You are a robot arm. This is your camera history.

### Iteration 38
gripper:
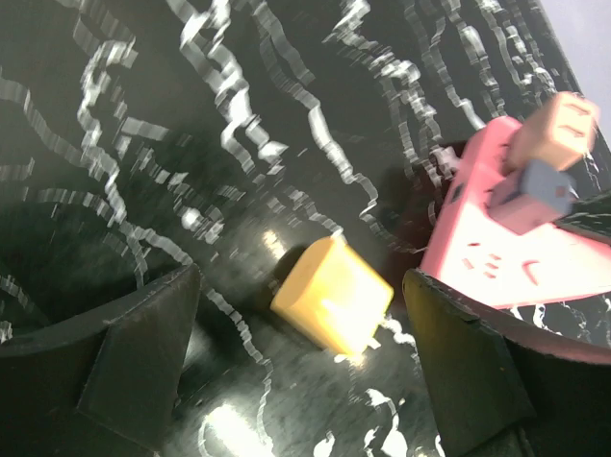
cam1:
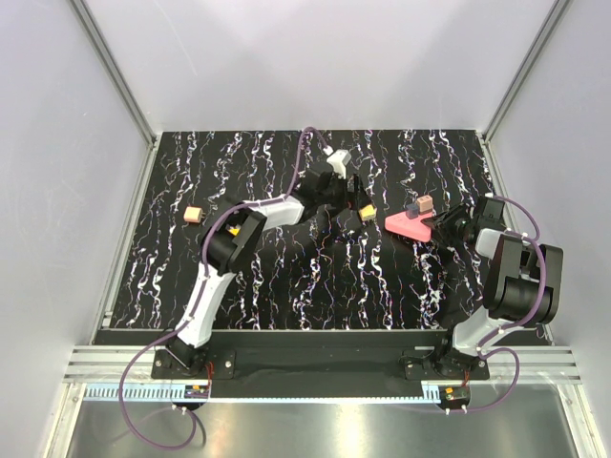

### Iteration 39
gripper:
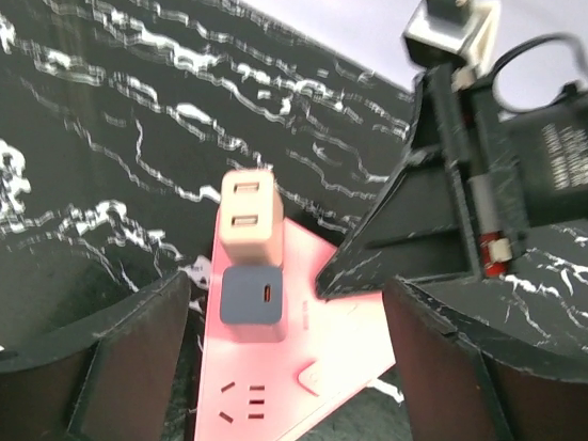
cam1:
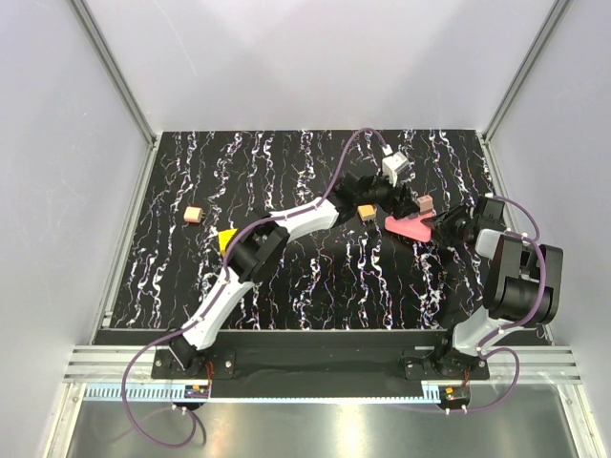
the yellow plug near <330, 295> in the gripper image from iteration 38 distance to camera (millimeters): 165
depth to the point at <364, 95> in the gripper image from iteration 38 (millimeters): 239
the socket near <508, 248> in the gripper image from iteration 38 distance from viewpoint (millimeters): 222
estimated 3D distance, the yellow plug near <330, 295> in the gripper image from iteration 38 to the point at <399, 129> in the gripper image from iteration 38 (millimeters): 138
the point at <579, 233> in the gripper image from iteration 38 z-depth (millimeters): 235
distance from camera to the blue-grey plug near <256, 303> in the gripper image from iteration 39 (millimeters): 185
